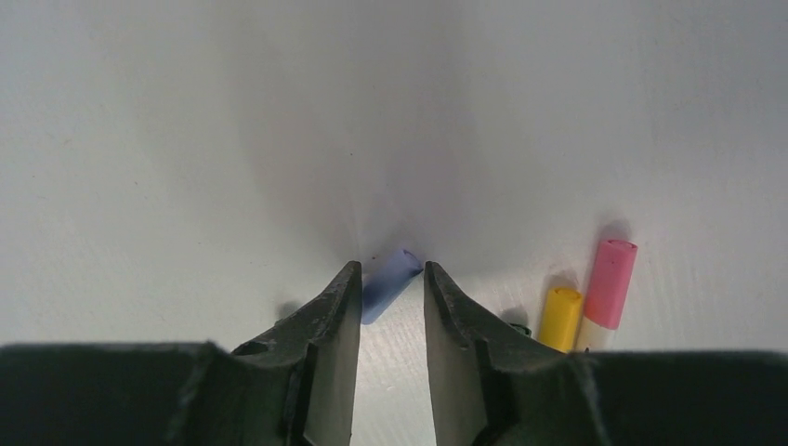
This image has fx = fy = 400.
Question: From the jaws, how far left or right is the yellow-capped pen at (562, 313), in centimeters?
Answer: 6.1 centimeters right

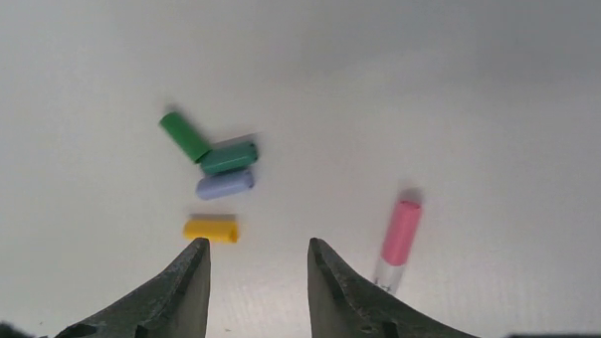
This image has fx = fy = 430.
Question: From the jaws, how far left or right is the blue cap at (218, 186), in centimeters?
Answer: 2.3 centimeters left

